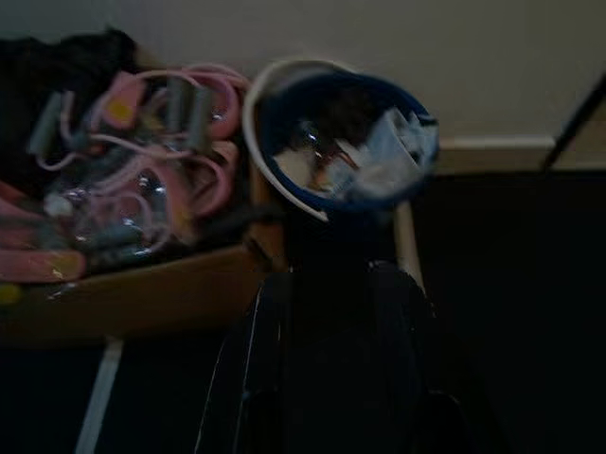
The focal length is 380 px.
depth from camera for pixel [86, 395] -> The depth is 76.5 cm.
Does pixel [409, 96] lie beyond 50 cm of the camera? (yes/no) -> yes
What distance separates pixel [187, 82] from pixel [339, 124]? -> My estimate is 26.6 cm.
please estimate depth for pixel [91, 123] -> 55.5 cm.
